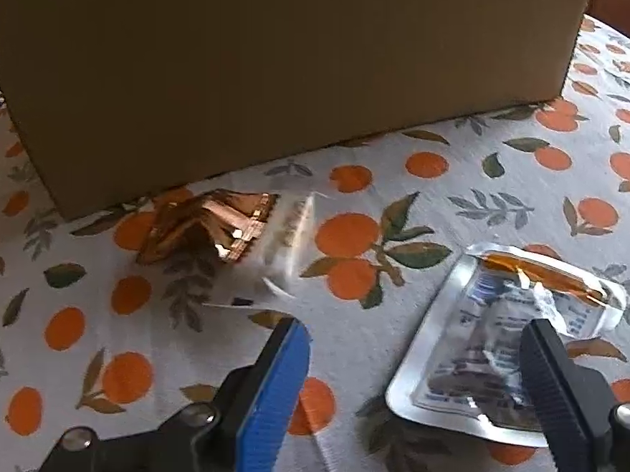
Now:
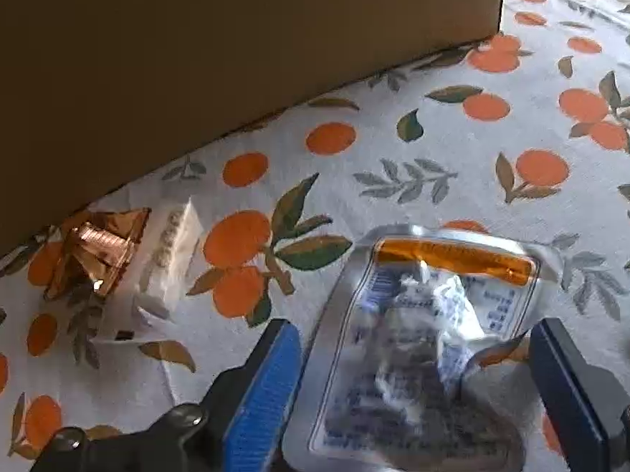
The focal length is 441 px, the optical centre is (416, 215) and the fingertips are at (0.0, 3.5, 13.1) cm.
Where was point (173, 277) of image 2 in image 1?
[293, 258]
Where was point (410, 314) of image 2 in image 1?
[515, 307]
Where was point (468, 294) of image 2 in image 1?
[556, 305]
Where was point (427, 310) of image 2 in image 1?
[530, 306]
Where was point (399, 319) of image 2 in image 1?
[506, 309]
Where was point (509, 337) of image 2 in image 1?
[585, 338]
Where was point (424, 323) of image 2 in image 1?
[528, 315]
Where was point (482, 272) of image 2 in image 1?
[567, 291]
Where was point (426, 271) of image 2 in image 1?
[525, 280]
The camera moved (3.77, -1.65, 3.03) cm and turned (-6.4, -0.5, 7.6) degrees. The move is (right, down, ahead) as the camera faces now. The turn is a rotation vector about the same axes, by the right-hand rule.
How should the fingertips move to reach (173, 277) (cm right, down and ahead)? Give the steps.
Match in image 1: (293, 258)
Lens distortion: too large to triangulate
Depth by eye ≈ 12.9 cm
Right of the camera ≈ -8.0 cm
Down from the camera ≈ 2.1 cm
From the fingertips = (right, down, depth) - fingertips = (-8.0, 2.1, 12.9) - (0.0, 3.5, 13.1) = (-8.0, -1.4, -0.2) cm
Would the fingertips close on that exact spot? no
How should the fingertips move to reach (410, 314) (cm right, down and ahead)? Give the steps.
Match in image 1: (515, 307)
Lens distortion: small
With the camera's turn undone = (515, 307) rotated by (6.4, 0.5, -7.6) degrees = (525, 243)
Disparity in x = 525 - 410 = 115 px
Pixels from centre = 525 - 416 = 109 px
Depth = (focal length · move right - pixels from centre · move ahead) / disparity = (441 · 3.77 - 109 · 3.03) / 115 = (1662.57 - 330.27) / 115 = 1332.3 / 115 = 11.6 cm
Right of the camera = (x - centre x) · depth / focal length = (410 - 416) · 11.6 / 441 = -0.2 cm
Down from the camera = (y - centre y) · depth / focal length = (314 - 215) · 11.6 / 441 = 2.6 cm
From the fingertips = (right, down, depth) - fingertips = (-0.2, 2.6, 11.6) - (0.0, 3.5, 13.1) = (-0.2, -0.9, -1.5) cm
Would the fingertips close on that exact spot? maybe
